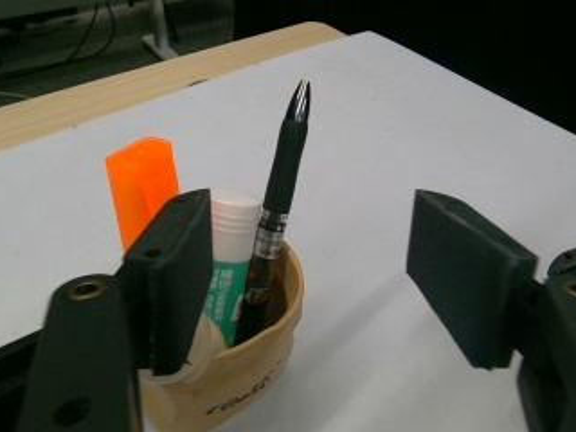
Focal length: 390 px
The real-world distance between the orange-capped marker located at x=143, y=184 and point x=9, y=276 is approximately 17 cm.
The distance between the camera and point x=9, y=276 comes out to 24 cm.
Along the camera's viewing axis, the white-capped green tube located at x=229, y=261 is 16 cm out.
The distance between the lens and the black pen located at x=276, y=211 is 16 cm.
The camera is separated from the orange-capped marker located at x=143, y=184 by 13 cm.
Compared with point x=78, y=337, point x=357, y=153 is farther from the lens by 29 cm.
The scene depth at the tan paper cup located at x=260, y=373 is 17 cm.
